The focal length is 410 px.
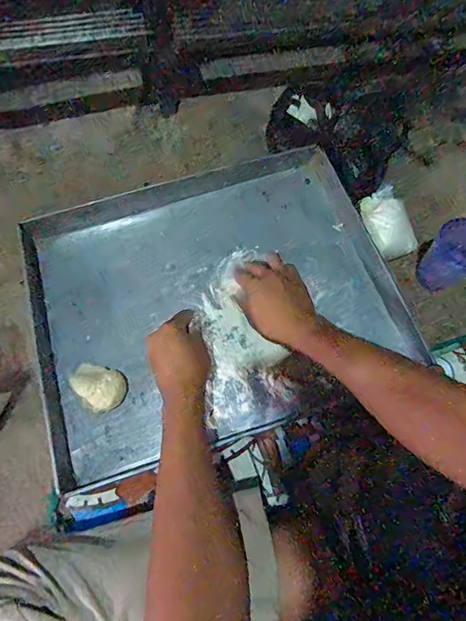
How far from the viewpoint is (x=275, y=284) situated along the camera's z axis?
0.543 metres

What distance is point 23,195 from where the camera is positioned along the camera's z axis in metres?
0.725

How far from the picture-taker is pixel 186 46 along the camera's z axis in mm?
705

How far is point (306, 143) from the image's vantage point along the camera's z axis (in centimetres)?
71.9

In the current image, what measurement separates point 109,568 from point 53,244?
1.551ft

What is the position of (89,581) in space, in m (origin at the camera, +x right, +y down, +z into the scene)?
(-0.130, 0.246, 0.373)

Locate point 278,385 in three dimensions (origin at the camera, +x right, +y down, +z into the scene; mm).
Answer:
(65, 107, 586)

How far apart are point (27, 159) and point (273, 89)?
1.468ft

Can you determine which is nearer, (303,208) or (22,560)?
(22,560)

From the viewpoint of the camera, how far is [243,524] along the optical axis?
418 mm

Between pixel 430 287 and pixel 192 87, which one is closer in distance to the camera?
pixel 430 287

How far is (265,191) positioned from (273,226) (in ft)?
0.212

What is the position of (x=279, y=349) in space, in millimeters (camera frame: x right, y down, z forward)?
(67, 56, 596)

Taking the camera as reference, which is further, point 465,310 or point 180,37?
point 180,37

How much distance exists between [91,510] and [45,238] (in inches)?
16.26

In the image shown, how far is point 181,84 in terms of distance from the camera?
29.30 inches

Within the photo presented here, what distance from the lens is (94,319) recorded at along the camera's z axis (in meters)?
0.622

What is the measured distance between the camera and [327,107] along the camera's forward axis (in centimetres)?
68.3

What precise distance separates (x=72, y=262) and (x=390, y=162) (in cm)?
53.3

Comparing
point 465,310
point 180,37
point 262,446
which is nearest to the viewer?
point 262,446

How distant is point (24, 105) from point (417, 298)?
0.726 m

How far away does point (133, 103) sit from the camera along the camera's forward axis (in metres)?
0.759

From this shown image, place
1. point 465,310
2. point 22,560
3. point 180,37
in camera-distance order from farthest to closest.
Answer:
point 180,37 > point 465,310 > point 22,560
